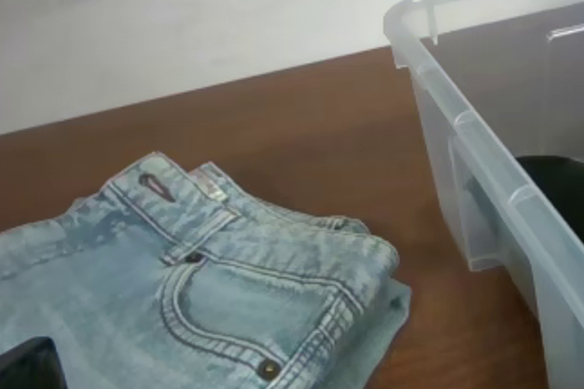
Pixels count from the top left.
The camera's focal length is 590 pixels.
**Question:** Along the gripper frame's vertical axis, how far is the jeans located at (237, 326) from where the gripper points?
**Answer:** Go 11.9 cm down.

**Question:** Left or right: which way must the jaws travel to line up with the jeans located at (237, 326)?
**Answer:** It's left for the jeans located at (237, 326).

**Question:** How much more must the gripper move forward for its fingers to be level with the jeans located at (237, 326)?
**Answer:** I'd say 14.1 cm.

